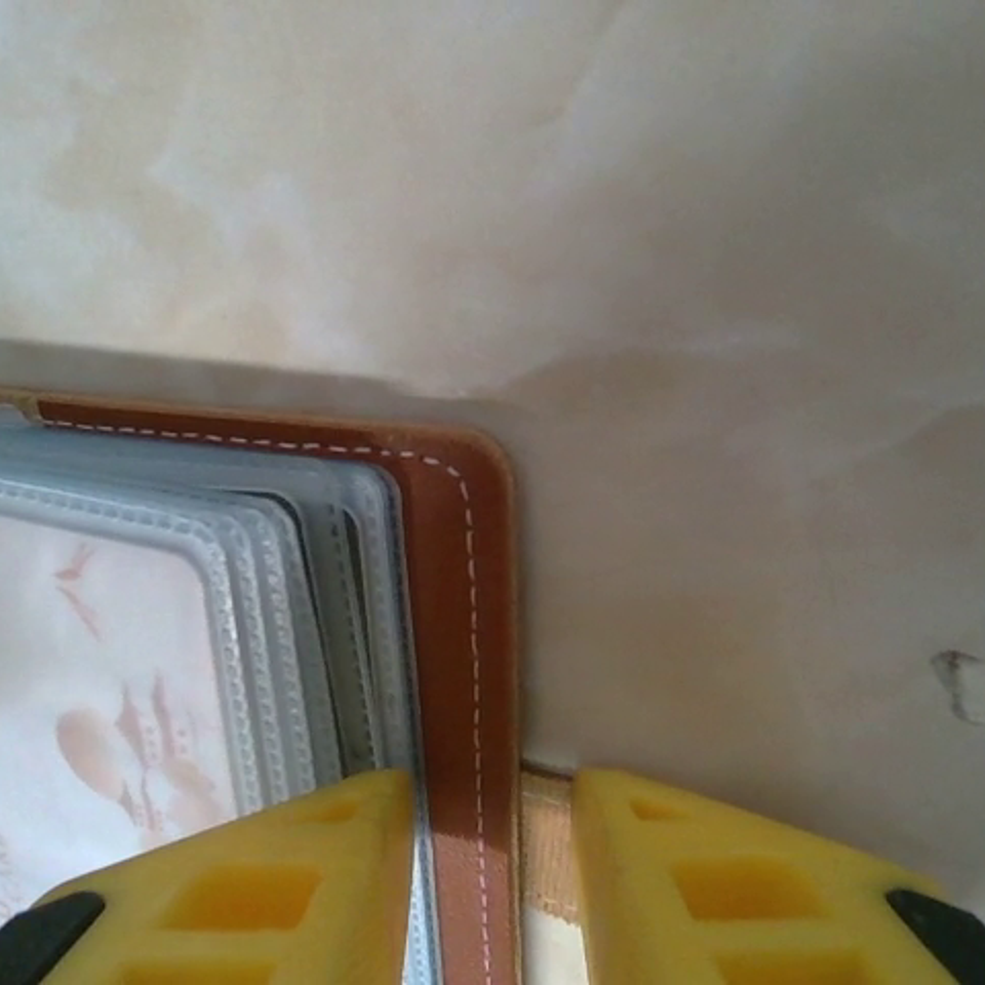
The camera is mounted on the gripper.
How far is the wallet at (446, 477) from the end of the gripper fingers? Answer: 41 mm
